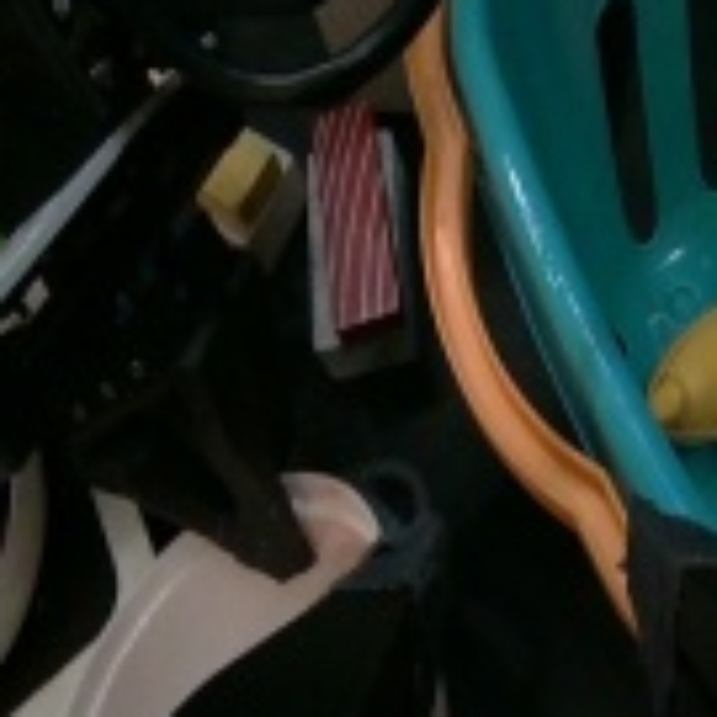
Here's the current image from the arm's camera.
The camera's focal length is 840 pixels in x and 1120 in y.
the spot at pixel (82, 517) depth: 35.1 cm
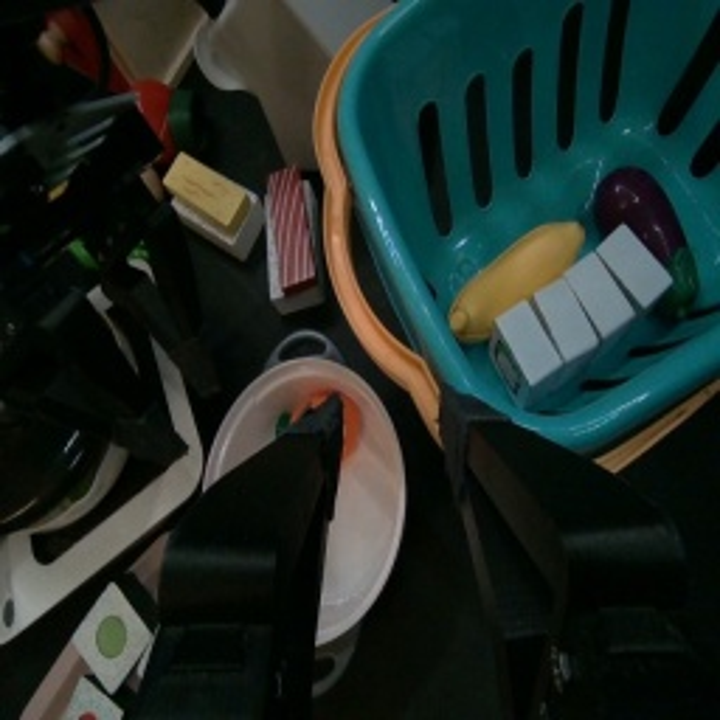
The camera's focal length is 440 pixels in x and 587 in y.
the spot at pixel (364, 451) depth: 27.8 cm
